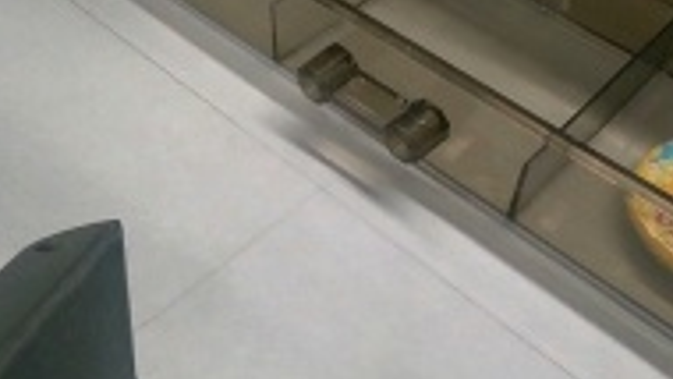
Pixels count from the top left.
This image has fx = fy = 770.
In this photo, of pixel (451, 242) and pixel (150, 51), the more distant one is pixel (150, 51).
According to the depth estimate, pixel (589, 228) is six inches from the camera.
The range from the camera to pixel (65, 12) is eight inches.
